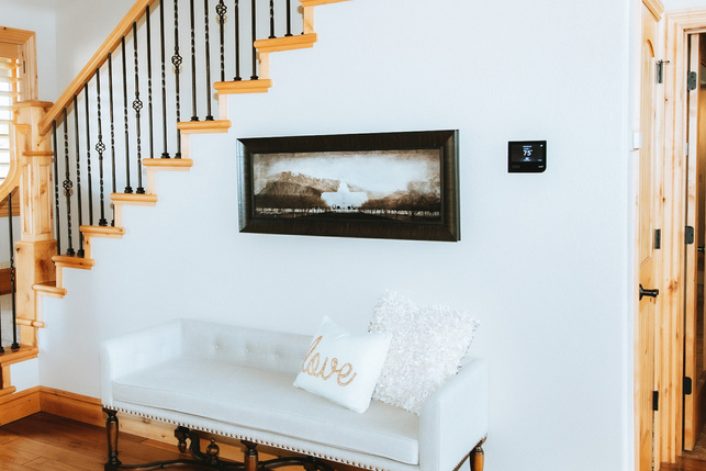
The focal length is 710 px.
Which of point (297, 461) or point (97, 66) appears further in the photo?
point (97, 66)

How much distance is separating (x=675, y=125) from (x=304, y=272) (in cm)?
196

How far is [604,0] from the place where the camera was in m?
2.72

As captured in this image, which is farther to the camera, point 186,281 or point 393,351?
point 186,281

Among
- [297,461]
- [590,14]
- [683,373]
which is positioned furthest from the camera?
[683,373]

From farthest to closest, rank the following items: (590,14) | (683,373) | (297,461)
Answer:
(683,373), (297,461), (590,14)

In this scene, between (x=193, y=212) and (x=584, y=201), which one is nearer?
(x=584, y=201)

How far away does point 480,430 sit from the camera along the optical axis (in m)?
2.95

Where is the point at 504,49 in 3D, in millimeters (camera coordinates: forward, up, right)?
(2895, 747, 601)

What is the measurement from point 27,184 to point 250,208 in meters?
1.60

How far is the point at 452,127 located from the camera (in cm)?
302

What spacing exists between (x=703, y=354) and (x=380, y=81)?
263cm

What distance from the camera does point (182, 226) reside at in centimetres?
373

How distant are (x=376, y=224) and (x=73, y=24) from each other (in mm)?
3587

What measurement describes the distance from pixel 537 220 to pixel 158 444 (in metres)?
2.38

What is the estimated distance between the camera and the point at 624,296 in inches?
111

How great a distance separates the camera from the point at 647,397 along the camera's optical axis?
3.54m

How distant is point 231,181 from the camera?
11.7ft

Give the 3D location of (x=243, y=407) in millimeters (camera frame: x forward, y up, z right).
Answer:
(2927, -711, -458)

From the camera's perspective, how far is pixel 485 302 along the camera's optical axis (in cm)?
304

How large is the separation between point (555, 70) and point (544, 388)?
1258mm

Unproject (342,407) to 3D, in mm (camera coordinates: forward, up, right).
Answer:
(2868, -684, -50)

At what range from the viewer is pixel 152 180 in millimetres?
3775
